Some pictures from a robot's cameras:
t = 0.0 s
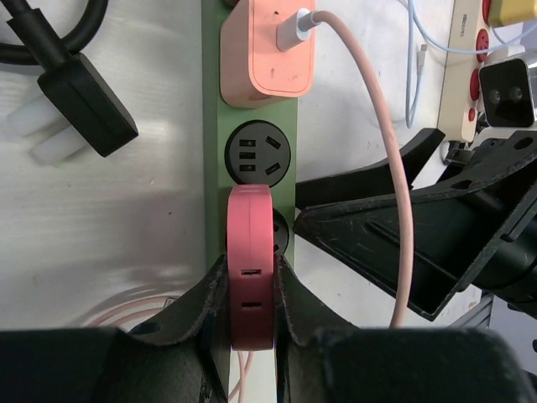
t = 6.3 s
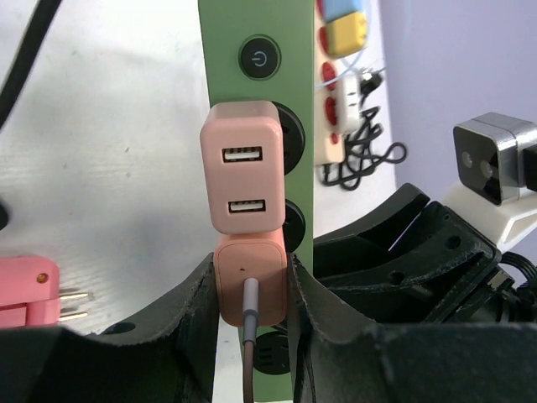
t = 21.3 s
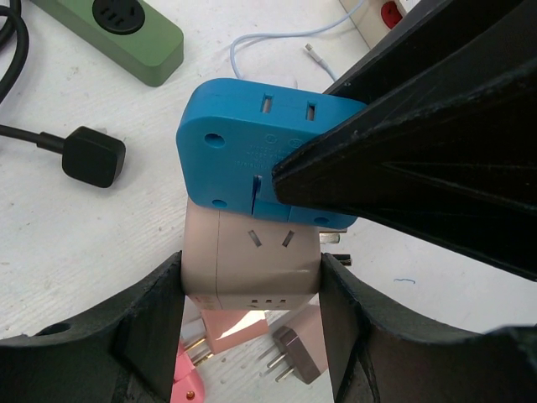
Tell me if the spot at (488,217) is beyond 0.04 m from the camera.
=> yes
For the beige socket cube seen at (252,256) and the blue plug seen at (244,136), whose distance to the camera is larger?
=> The beige socket cube.
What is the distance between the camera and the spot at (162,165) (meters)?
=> Around 0.263 m.
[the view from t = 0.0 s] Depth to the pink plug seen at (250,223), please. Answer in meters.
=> Around 0.114 m.
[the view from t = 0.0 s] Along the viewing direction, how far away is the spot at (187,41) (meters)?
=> I'd say 0.173 m.
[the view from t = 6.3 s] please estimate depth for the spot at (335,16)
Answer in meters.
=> 0.403 m or so.
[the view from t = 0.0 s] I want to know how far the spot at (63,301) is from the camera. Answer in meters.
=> The depth is 0.150 m.
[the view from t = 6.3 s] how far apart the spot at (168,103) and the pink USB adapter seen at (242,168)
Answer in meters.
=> Roughly 0.194 m.
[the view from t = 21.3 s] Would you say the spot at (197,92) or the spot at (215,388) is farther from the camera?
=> My answer is the spot at (215,388).
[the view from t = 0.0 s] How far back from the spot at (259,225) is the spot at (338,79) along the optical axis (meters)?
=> 0.146 m.
